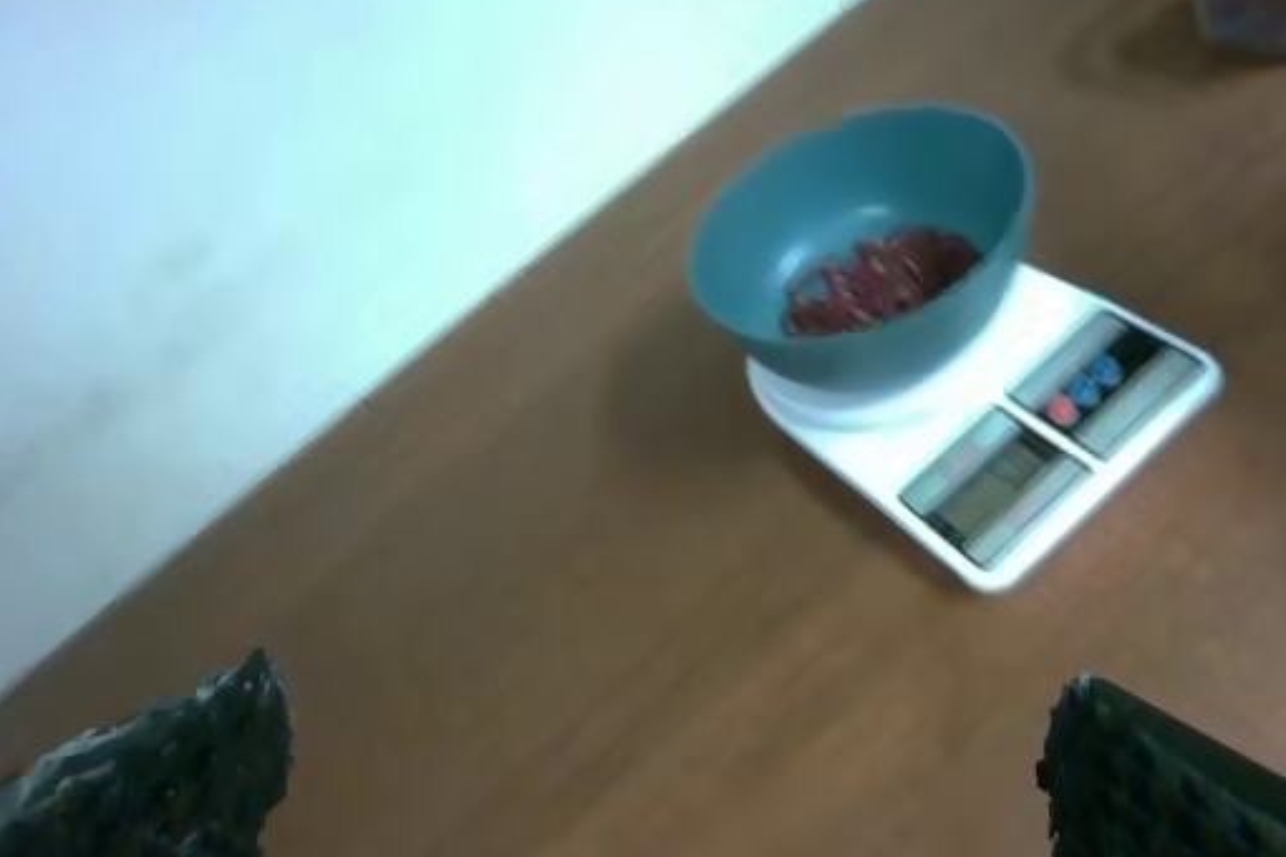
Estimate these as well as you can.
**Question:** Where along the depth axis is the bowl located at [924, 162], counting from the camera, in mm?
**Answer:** Looks like 441mm.

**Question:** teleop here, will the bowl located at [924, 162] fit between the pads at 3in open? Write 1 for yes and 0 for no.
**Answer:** 0

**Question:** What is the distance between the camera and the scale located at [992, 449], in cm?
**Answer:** 38.3cm or so.

